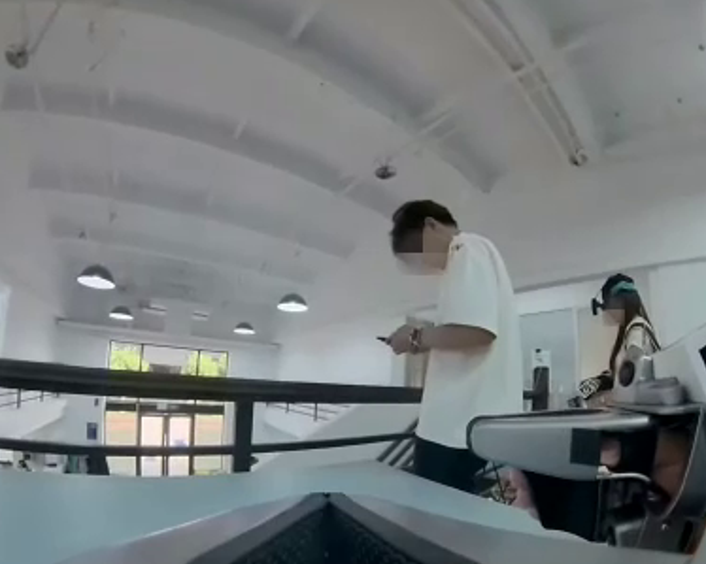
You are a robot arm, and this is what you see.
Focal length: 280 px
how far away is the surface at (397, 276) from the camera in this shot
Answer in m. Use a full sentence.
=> Looking through the camera, the surface at (397, 276) is about 4.911 metres away.
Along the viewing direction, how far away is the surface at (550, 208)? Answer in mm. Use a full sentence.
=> The range from the camera to the surface at (550, 208) is 3116 millimetres.
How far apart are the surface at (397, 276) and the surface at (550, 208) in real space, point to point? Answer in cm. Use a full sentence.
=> The surface at (397, 276) and the surface at (550, 208) are 251.8 centimetres apart.
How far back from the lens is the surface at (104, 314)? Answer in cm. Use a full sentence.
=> From where the picture was taken, the surface at (104, 314) is about 497.8 centimetres away.
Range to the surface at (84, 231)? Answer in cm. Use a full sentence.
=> Relative to the camera, the surface at (84, 231) sits at a depth of 368.7 centimetres.
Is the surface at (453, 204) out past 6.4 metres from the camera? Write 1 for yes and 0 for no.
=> 0
